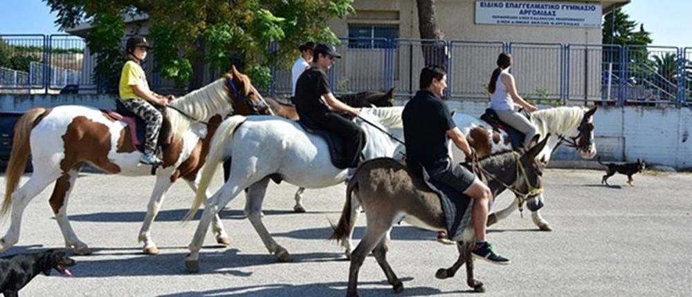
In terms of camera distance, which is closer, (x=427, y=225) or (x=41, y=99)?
(x=427, y=225)

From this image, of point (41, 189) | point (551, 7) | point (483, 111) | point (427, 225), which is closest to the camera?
point (427, 225)

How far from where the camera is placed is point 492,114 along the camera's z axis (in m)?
10.6

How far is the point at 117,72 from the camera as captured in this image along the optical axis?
66.0 feet

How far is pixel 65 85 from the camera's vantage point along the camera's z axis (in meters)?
21.3

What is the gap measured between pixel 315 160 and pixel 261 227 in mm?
1002

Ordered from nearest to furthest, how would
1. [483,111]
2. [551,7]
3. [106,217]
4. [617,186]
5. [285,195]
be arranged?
[106,217]
[285,195]
[617,186]
[483,111]
[551,7]

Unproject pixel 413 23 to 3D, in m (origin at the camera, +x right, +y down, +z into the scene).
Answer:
(2.38, -4.43, 25.36)

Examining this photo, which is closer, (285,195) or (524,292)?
(524,292)

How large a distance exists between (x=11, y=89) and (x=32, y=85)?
749 millimetres

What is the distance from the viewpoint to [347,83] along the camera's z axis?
72.0 feet

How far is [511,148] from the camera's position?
1028 centimetres

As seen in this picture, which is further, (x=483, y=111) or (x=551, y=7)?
(x=551, y=7)

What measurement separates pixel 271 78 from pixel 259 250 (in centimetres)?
1106

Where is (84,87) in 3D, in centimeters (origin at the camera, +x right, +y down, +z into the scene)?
(-776, -181, 2127)

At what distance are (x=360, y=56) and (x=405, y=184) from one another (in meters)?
15.6

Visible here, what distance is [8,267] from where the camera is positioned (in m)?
5.83

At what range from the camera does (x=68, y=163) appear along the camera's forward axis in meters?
8.12

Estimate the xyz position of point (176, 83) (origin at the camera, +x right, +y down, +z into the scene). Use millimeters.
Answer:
(-4439, -1698, 18844)

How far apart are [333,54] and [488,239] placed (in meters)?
3.33

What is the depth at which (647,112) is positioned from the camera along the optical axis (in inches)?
823

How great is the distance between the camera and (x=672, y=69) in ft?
71.7

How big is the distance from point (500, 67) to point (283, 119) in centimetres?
385
